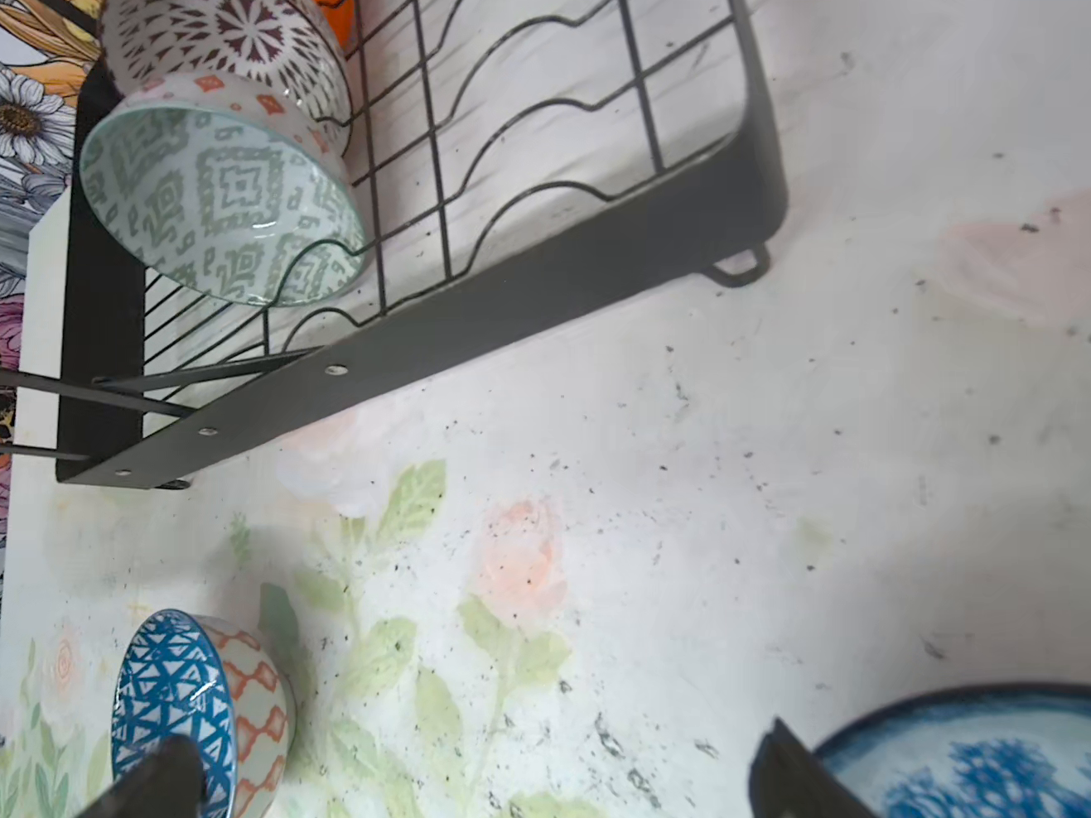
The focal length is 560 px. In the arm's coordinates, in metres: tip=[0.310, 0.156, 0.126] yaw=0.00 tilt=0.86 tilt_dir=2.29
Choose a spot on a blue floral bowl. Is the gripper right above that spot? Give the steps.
Blue floral bowl: at (1070, 800)
Where the gripper would land: (678, 648)
Error right in the image ~ 0.088 m
Error up in the image ~ -0.019 m
Image right, in the arm's axes = (cos(yaw), sin(yaw)) = (cos(0.00), sin(0.00)) = (1.000, 0.000)
Image up, in the arm's axes = (-sin(yaw), cos(yaw)) = (0.000, 1.000)
Move = error right * image right + error up * image up = 0.088 * (1.000, 0.000) + (-0.019) * (0.000, 1.000) = (0.088, -0.019) m
Goal = tip + move = (0.310, 0.156) + (0.088, -0.019) = (0.398, 0.137) m
Distance to move = sqrt(0.088**2 + (-0.019)**2) = 0.090 m
Lined up (within 0.02 m)? 0.090 >= 0.02, so no
